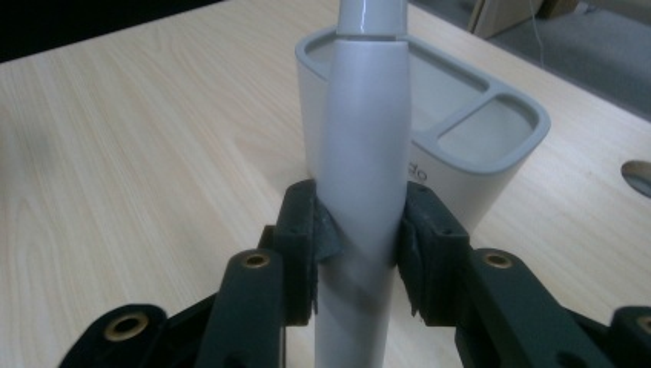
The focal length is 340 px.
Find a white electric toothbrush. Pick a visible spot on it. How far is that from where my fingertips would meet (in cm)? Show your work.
Where the fingertips would meet: pixel (351, 203), depth ≈ 11.2 cm
White electric toothbrush: pixel (367, 126), depth ≈ 7.9 cm
Forward = object depth − fingertip depth = 7.9 − 11.2 = -3.3 cm
Right of the fingertips ≈ 0.1 cm
Down from the fingertips ≈ -2.0 cm
Straight-line distance = √(forward² + right² + down²) = √((-3.3)² + 0.1² + (-2.0)²) = 3.9 cm
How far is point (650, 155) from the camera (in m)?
0.317
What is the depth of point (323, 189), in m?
0.090
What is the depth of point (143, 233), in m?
0.257
